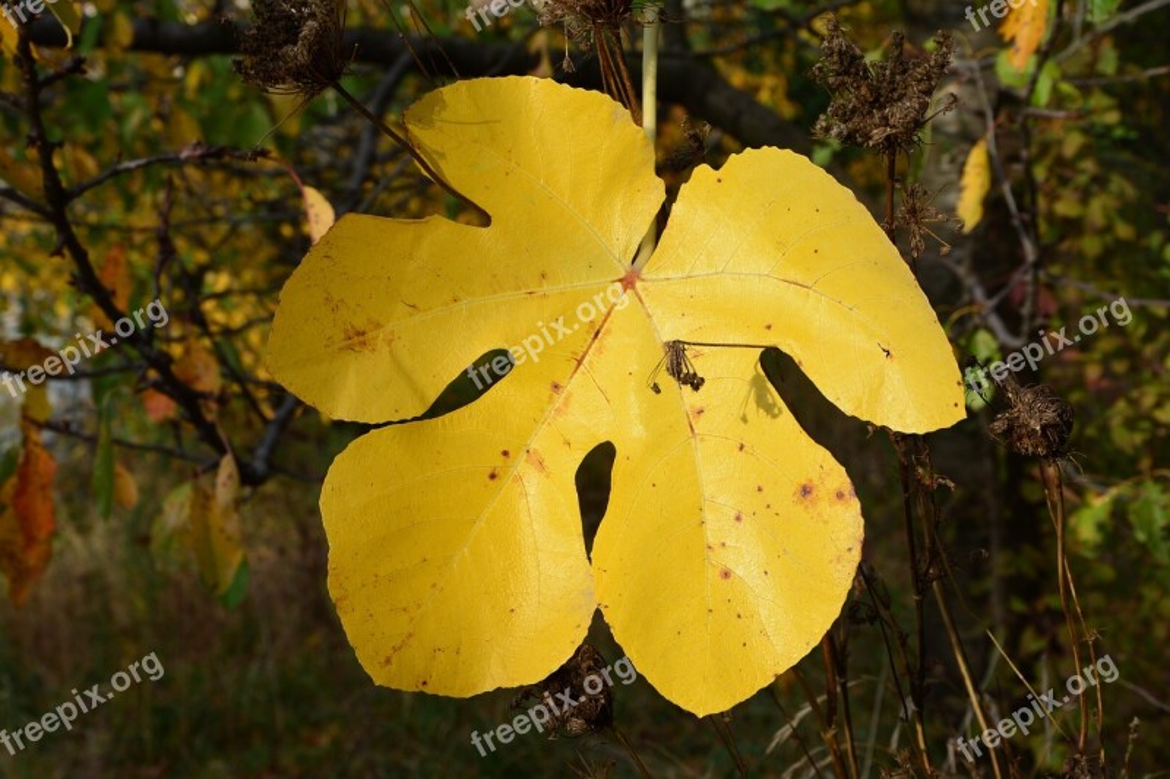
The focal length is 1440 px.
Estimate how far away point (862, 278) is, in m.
0.391
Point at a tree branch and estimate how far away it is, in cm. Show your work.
Pixel: (490, 60)
Opposite edges: (34, 25), (806, 136)
Span in pixels = sqrt((806 - 34)**2 + (136 - 25)**2) = 780 px
True span ~ 52.9 cm
Depth = focal length * true span / span in pixels = 1440 * 52.9 / 780 = 97.7 cm
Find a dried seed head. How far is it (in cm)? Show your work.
Pixel: (878, 91)
Opposite edges: (831, 100), (945, 72)
Span in pixels = sqrt((945 - 831)**2 + (100 - 72)**2) = 117 px
True span ~ 3.5 cm
Depth = focal length * true span / span in pixels = 1440 * 3.5 / 117 = 43.1 cm
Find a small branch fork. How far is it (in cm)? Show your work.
Pixel: (106, 298)
Opposite edges: (18, 40), (246, 483)
Span in pixels = sqrt((246 - 18)**2 + (483 - 40)**2) = 498 px
True span ~ 22.6 cm
Depth = focal length * true span / span in pixels = 1440 * 22.6 / 498 = 65.3 cm
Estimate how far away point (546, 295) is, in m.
0.423
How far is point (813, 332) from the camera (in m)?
0.400
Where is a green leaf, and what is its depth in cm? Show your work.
Pixel: (104, 464)
Opposite edges: (104, 402), (104, 518)
Span in pixels = 518 - 402 = 116 px
True span ~ 5.5 cm
Depth = focal length * true span / span in pixels = 1440 * 5.5 / 116 = 68.3 cm
